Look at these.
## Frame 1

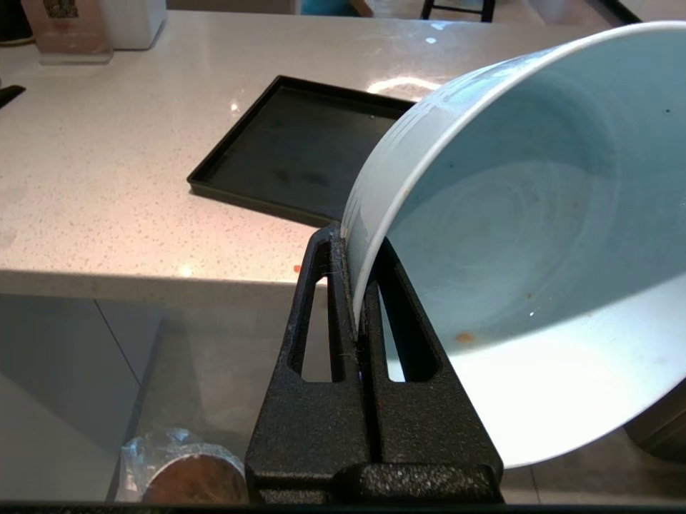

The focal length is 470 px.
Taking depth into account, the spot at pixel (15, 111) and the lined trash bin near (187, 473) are 63.5 centimetres apart.
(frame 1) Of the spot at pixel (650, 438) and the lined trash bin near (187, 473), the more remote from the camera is the spot at pixel (650, 438).
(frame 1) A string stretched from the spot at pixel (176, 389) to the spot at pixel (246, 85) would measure 83.3 centimetres.
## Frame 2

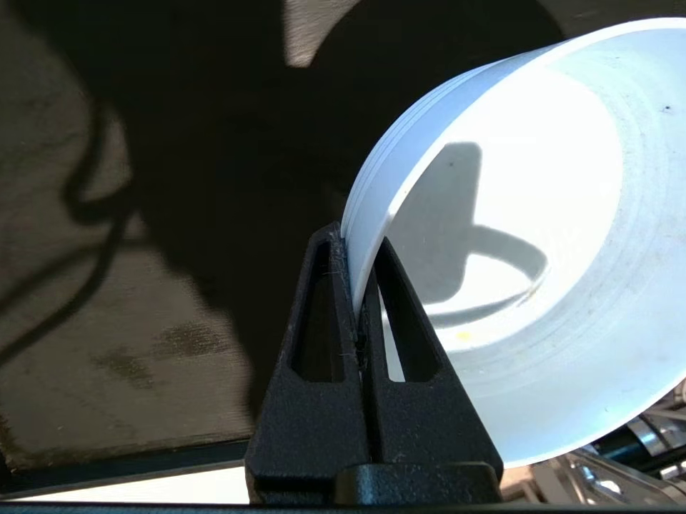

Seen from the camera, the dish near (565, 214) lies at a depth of 16.8 centimetres.
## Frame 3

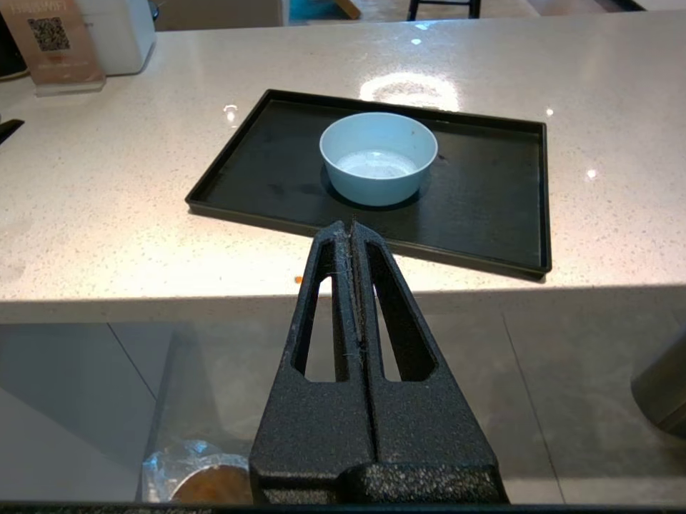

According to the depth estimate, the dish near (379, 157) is 53.8 centimetres from the camera.
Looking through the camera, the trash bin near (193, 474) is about 78.5 centimetres away.
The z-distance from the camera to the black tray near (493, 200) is 49.6 centimetres.
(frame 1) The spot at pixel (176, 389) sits 114.3 centimetres from the camera.
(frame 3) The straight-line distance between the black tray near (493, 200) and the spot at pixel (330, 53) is 39.7 centimetres.
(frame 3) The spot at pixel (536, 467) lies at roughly 109.4 centimetres from the camera.
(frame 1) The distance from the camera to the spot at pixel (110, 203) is 44.5 centimetres.
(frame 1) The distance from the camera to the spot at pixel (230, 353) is 122.7 centimetres.
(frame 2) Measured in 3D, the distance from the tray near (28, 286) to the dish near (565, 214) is 21.8 centimetres.
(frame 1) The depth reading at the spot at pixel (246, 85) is 61.9 centimetres.
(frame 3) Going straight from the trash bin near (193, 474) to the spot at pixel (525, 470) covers 75.9 centimetres.
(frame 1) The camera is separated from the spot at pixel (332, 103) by 59.5 centimetres.
